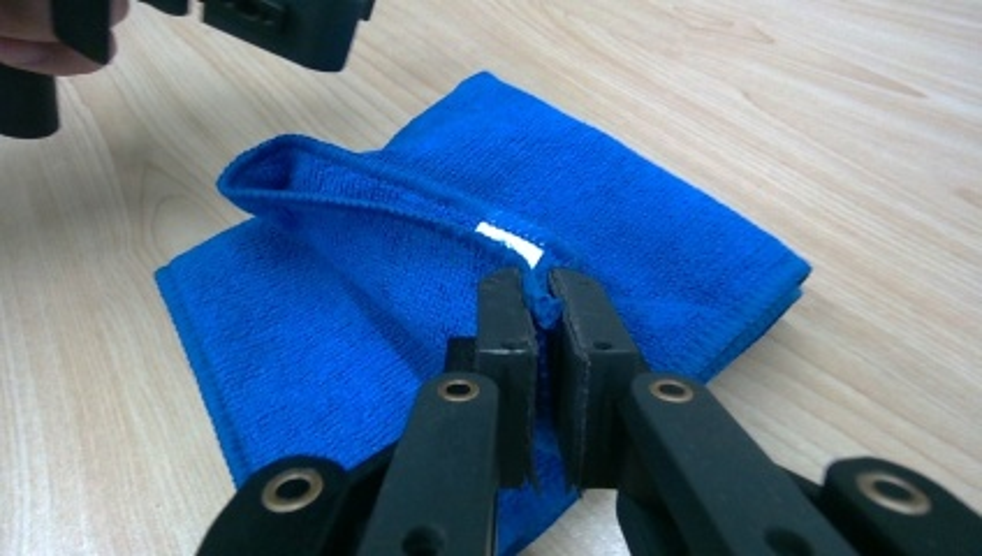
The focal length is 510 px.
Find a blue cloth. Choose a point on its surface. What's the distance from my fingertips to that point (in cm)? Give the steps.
Where the fingertips would meet: at (529, 307), depth ~ 11.2 cm
Blue cloth: at (323, 297), depth ~ 14.6 cm
Ahead = object depth - fingertip depth = 14.6 - 11.2 = 3.4 cm
Right of the fingertips ~ -5.7 cm
Down from the fingertips ~ -0.1 cm
Total distance = sqrt(ahead**2 + right**2 + down**2) = sqrt(3.4**2 + (-5.7)**2 + (-0.1)**2) = 6.6 cm
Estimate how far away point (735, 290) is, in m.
0.112
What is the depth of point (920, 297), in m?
0.159
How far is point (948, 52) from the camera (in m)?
0.241
